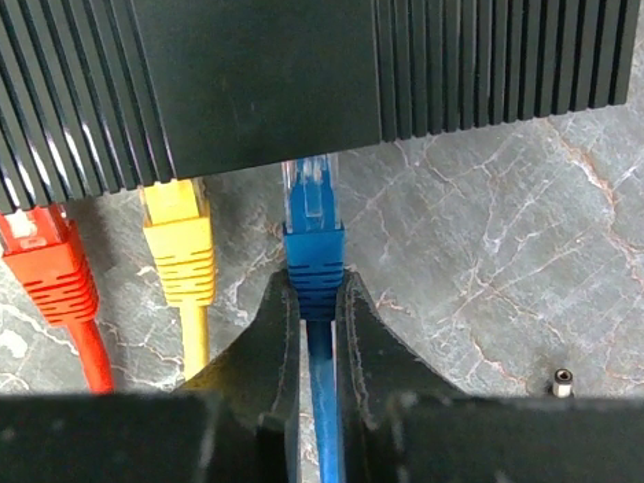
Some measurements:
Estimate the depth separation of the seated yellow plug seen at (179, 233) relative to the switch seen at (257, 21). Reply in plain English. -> Relative to the switch seen at (257, 21), the seated yellow plug seen at (179, 233) is further back by 2.9 cm.
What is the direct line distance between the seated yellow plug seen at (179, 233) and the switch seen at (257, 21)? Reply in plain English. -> The Euclidean distance from the seated yellow plug seen at (179, 233) to the switch seen at (257, 21) measures 4.9 cm.
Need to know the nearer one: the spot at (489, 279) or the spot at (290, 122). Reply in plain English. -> Of the spot at (489, 279) and the spot at (290, 122), the lower depth value goes to the spot at (290, 122).
